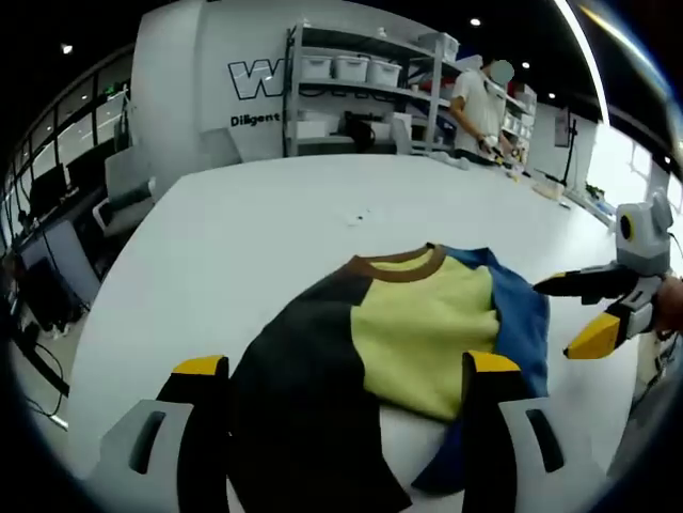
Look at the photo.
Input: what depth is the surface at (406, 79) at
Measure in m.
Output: 2.232 m
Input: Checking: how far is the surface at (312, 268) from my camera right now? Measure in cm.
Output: 27.9 cm
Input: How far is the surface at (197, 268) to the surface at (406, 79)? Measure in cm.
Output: 321.1 cm
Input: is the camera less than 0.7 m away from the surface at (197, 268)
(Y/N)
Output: Y
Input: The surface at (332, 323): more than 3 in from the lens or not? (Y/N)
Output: Y
